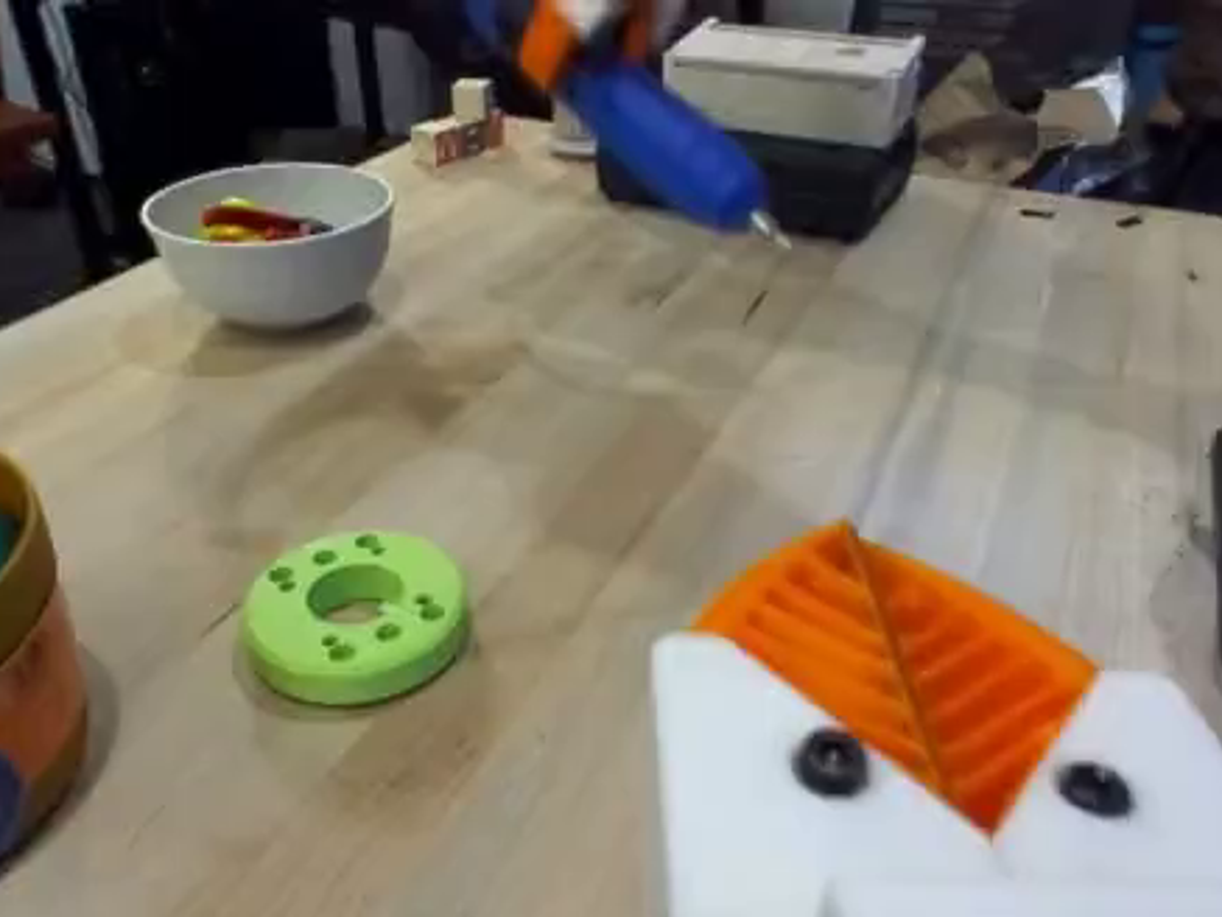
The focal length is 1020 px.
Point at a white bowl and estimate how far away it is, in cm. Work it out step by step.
Location: (272, 283)
Opposite edges: (155, 244), (387, 244)
Span in the image = 387 - 155 = 232 px
Actual span: about 13.2 cm
Distance = focal length * actual span / span in the image = 1020 * 13.2 / 232 = 58.0 cm
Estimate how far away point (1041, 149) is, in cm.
153.5
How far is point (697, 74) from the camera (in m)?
0.80
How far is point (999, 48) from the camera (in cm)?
166.7
